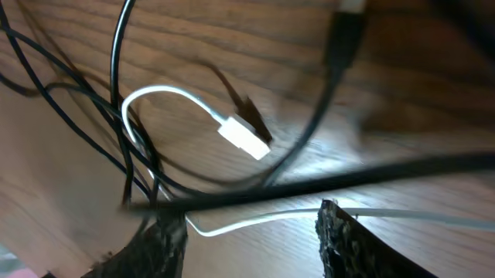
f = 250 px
From the wrist camera view, how far is the white plug at pixel (236, 130) from the fingertips? Roughly is fine.
Answer: 5 cm in a straight line.
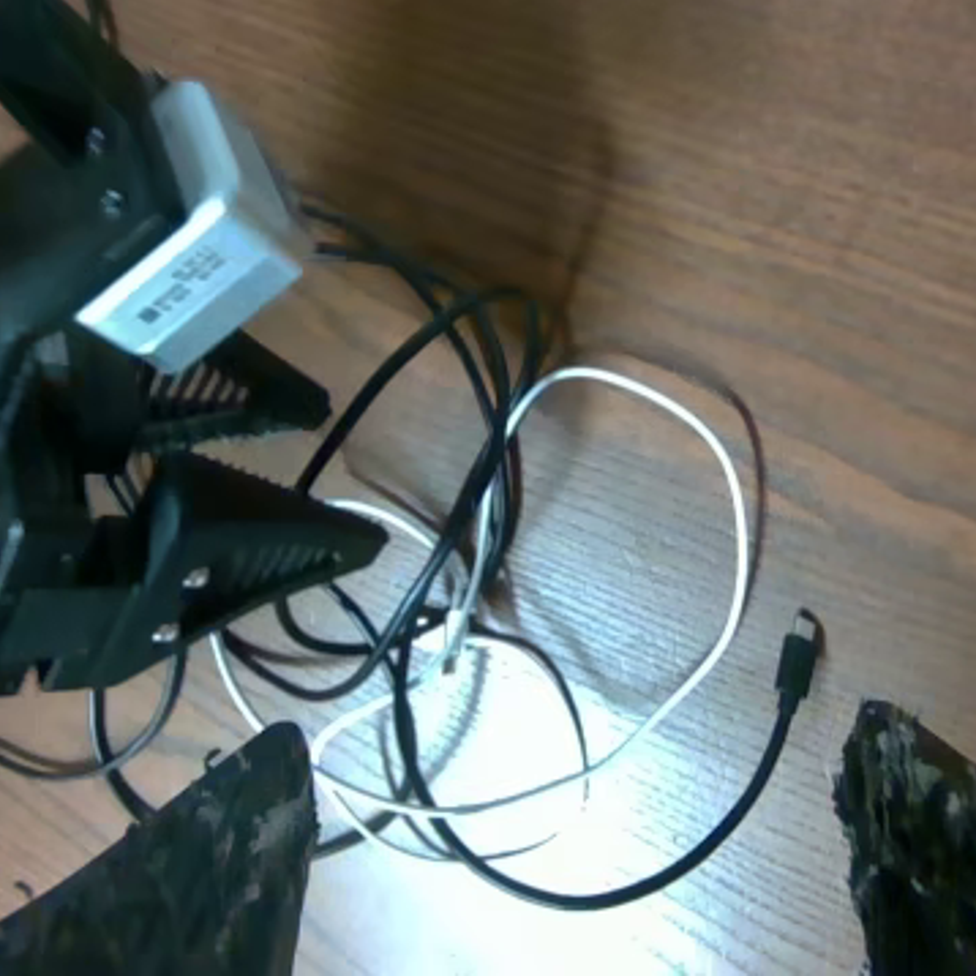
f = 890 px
From the wrist camera view, how far is the small plug at pixel (797, 661) from the fingertips? Roughly is fine.
Answer: 23 cm in a straight line.
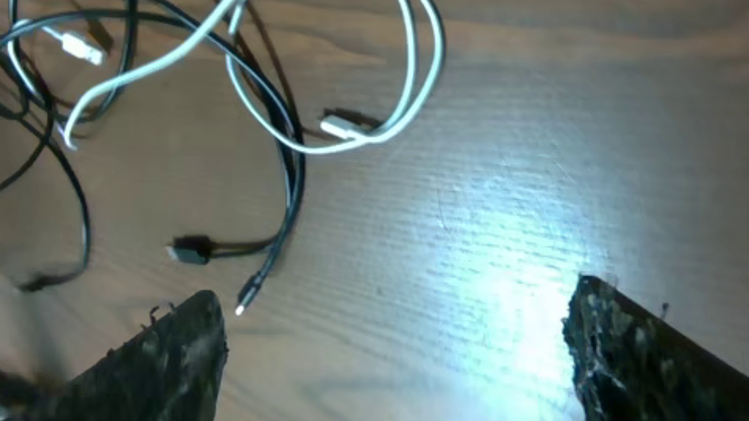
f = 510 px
From the wrist camera view, how far is the small plug at pixel (191, 248) from the fingertips? Roughly is fine.
Answer: 30 cm in a straight line.
